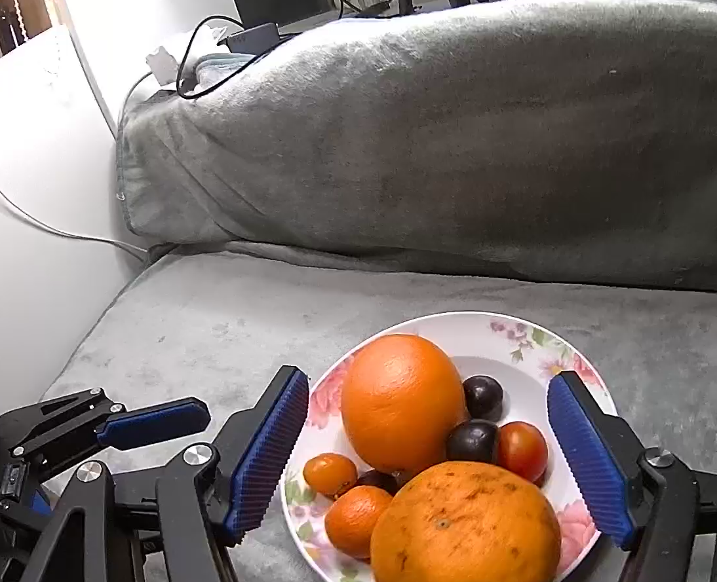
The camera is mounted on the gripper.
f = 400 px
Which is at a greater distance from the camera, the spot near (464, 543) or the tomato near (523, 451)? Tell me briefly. The tomato is further.
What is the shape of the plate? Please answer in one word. Round
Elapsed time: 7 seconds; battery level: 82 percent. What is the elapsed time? 7 seconds
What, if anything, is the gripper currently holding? Nothing
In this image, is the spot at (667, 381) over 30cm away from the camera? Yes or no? no
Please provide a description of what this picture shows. The picture shows a floral-patterned plate of orange, red and dark round fruits resting on a grey fabric-covered surface, with black and blue gripper fingers in the foreground.
